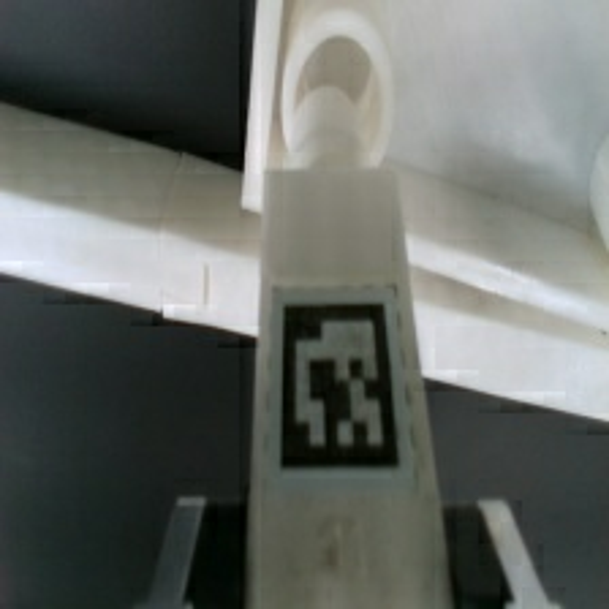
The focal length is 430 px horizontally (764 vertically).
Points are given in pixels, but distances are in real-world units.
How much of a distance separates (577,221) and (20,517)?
12.02 inches

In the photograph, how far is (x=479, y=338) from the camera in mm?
154

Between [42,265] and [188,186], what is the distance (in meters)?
0.05

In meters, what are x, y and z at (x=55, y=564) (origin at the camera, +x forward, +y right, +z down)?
(0.277, -0.163, 0.096)

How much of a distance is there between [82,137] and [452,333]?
0.14 m

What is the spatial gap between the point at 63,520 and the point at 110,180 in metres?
0.17

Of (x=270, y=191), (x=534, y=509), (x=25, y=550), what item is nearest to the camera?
(x=270, y=191)

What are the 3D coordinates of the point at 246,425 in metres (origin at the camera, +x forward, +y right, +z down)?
(0.222, -0.033, 0.037)

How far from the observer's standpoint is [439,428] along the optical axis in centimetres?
21.9

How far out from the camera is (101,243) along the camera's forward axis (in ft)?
0.47

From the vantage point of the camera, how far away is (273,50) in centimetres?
12.0

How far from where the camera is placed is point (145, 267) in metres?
0.15

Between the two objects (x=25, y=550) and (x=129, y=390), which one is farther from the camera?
(x=25, y=550)

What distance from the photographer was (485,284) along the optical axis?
146 mm

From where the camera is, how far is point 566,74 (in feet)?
0.47

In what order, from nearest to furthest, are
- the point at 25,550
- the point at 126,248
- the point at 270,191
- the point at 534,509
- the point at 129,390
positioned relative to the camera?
the point at 270,191, the point at 126,248, the point at 129,390, the point at 534,509, the point at 25,550

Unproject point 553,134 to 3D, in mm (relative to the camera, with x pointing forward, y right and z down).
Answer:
(153, 87, -33)

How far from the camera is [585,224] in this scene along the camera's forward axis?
0.543 feet

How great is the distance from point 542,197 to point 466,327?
0.142 ft

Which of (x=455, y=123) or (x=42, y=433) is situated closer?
(x=455, y=123)

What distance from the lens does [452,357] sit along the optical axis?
158mm

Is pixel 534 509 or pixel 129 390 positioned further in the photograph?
pixel 534 509

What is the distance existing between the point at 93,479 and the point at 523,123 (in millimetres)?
235
